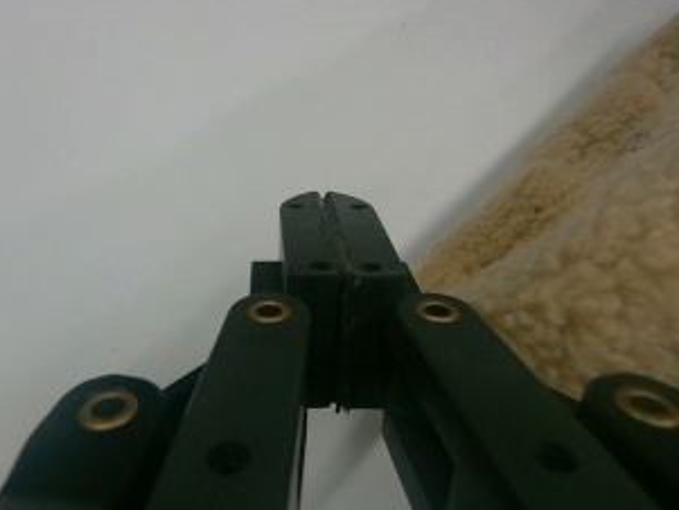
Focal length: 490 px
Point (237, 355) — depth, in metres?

0.068 m.

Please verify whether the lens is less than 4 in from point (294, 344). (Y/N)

Y.

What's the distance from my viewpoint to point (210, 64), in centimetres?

24.3 cm.

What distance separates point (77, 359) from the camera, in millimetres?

146 mm.

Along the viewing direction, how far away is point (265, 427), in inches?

2.2 in.

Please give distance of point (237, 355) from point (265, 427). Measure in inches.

0.6 in.

